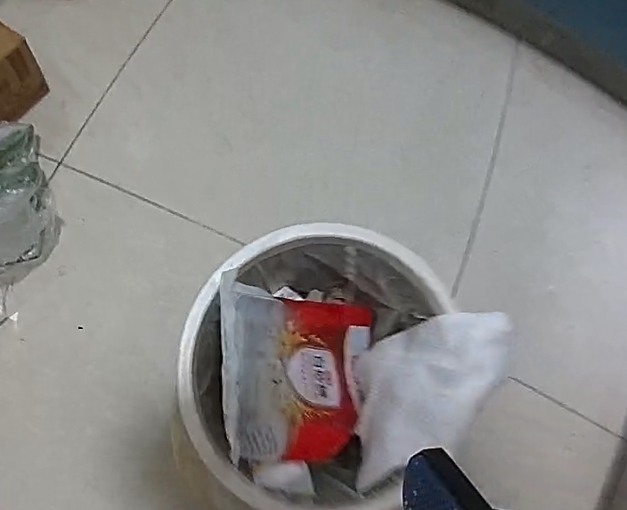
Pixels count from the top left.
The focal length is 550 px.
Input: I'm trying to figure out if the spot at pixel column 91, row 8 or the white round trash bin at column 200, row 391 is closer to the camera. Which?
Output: The white round trash bin at column 200, row 391 is closer to the camera.
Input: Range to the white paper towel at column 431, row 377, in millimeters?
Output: The depth is 447 millimeters.
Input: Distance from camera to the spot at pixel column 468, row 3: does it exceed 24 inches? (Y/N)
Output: Y
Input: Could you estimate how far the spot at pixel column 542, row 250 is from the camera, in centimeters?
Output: 79.5 centimeters.
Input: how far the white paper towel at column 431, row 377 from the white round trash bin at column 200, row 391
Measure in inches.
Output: 7.6 inches or so.
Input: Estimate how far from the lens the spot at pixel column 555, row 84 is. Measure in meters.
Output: It's about 0.908 meters away.
